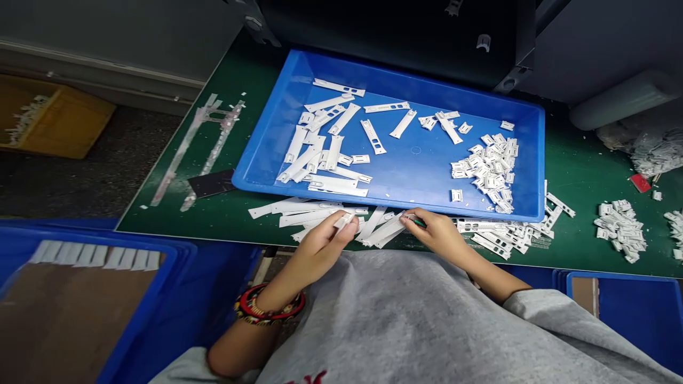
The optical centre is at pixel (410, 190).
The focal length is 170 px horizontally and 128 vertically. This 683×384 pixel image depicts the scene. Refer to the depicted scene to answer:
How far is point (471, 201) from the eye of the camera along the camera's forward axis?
16.18 inches

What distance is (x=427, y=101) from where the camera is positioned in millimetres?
434

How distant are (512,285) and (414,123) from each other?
45.9cm

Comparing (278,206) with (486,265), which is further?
(278,206)

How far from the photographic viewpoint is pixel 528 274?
19.76 inches

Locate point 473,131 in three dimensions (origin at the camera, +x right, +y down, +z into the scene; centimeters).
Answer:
(16.1, -20.3, 44.7)

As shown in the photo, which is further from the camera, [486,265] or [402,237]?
[402,237]

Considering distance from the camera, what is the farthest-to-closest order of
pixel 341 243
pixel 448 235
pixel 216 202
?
pixel 216 202
pixel 448 235
pixel 341 243

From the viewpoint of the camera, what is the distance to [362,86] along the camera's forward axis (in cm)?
40.7

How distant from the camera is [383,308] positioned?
17.8 centimetres

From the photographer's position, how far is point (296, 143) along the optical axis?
1.172 feet

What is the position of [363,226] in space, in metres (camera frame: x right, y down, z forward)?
(-0.095, 0.096, 0.350)

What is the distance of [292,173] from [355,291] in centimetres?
29.2

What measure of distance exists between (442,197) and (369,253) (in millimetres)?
214

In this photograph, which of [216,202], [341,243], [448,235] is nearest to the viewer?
[341,243]

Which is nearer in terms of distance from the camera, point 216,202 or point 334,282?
point 334,282

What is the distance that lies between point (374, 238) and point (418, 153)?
0.26 m

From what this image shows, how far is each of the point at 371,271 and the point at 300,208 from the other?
0.20 metres

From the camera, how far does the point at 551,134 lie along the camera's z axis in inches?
20.52

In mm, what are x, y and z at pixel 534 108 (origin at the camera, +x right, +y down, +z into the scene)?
(293, -259, 414)

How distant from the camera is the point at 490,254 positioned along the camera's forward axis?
1.327ft

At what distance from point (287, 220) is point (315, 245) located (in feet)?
0.62

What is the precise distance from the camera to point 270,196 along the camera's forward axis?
33.2 cm
